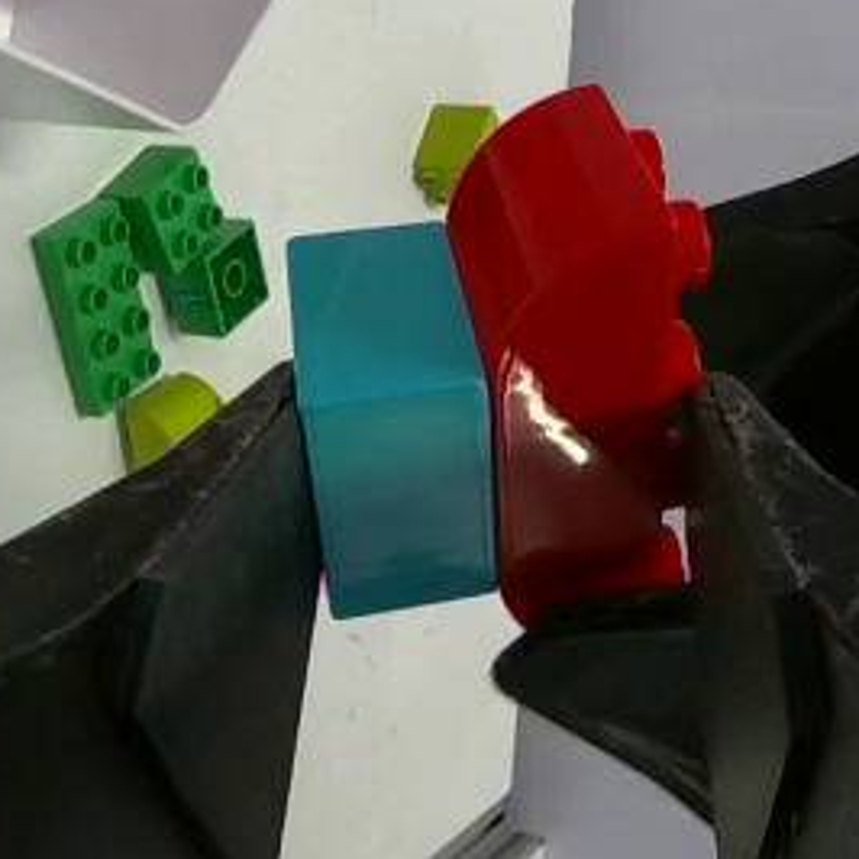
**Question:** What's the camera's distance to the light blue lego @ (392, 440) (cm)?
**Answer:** Approximately 12.7 centimeters.

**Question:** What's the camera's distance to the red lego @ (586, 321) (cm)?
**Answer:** Approximately 12.7 centimeters.

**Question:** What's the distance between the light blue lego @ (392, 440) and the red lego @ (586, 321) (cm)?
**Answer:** Approximately 2.3 centimeters.

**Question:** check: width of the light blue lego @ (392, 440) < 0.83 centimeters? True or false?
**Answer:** False.

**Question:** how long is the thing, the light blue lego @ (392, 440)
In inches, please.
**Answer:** Approximately 1.6 inches.

